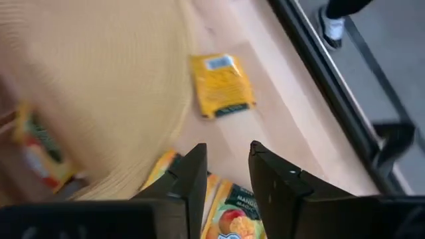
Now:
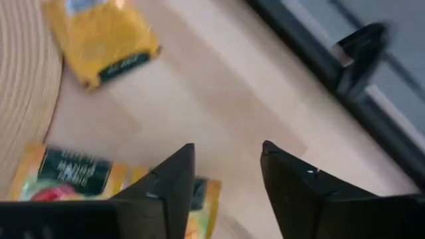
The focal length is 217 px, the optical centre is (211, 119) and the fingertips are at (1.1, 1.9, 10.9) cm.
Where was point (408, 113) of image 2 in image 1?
[418, 194]
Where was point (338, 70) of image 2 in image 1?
[373, 147]
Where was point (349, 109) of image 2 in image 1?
[374, 181]
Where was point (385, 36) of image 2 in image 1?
[413, 134]
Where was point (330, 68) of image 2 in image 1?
[366, 144]
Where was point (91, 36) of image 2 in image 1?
[216, 86]
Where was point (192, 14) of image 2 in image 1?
[280, 84]
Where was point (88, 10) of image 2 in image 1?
[218, 69]
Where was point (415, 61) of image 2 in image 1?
out of view
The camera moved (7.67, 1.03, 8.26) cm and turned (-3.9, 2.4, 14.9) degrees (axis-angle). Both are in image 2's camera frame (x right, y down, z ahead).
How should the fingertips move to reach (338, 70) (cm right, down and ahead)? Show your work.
In image 1: (373, 147)
Lens distortion: small
Without the rotation = (373, 147) rotated by (3.9, -2.4, -14.9) degrees = (359, 92)
Disparity in y = 92 - 70 = 22 px
Pixels from centre = 92 - 119 = -27 px
Depth = (focal length * move down - pixels from centre * move ahead) / disparity = (217 * 1.03 - (-27) * 8.26) / 22 = (223.51 - (-223.02)) / 22 = 446.53 / 22 = 20.3 cm
Right of the camera ~ 12.0 cm
Down from the camera ~ -4.7 cm
From the fingertips = (right, down, depth) - fingertips = (12.0, -4.7, 20.3) - (1.1, 1.9, 10.9) = (10.9, -6.6, 9.4) cm
Between the fingers? no
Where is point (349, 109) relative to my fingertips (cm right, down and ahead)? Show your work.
In image 1: (374, 181)
Lens distortion: small
Without the rotation = (374, 181) rotated by (3.9, -2.4, -14.9) degrees = (367, 123)
Disparity in x = 367 - 349 = 18 px
Pixels from centre = 367 - 211 = 156 px
Depth = (focal length * move right - pixels from centre * move ahead) / disparity = (217 * 7.67 - 156 * 8.26) / 18 = (1664.39 - 1288.56) / 18 = 375.83 / 18 = 20.9 cm
Right of the camera = (x - centre x) * depth / focal length = (349 - 211) * 20.9 / 217 = 13.3 cm
Down from the camera = (y - centre y) * depth / focal length = (109 - 119) * 20.9 / 217 = -1.0 cm
From the fingertips = (right, down, depth) - fingertips = (13.3, -1.0, 20.9) - (1.1, 1.9, 10.9) = (12.2, -2.9, 10.0) cm
Between the fingers? no
